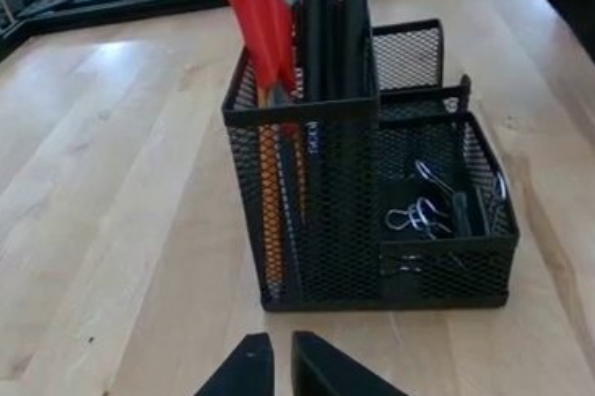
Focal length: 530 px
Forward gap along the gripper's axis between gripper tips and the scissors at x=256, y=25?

Approx. 14.7 cm

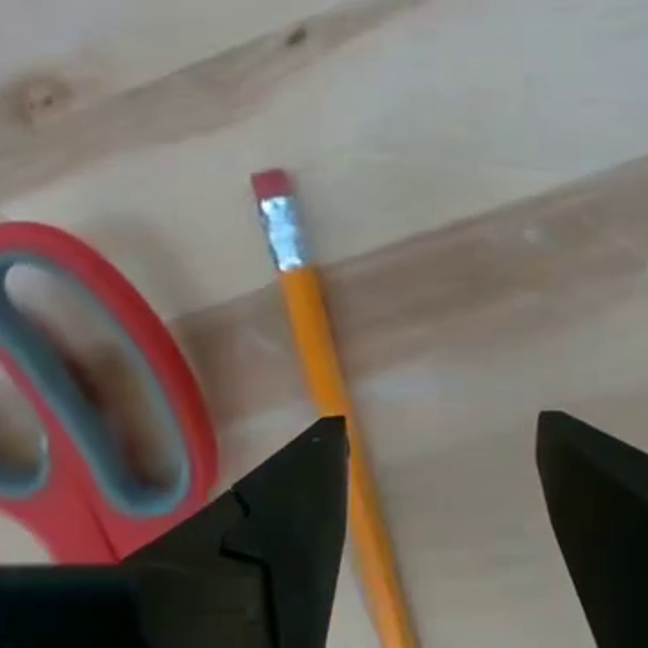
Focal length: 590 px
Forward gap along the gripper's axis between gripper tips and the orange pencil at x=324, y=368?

Approx. 1.6 cm

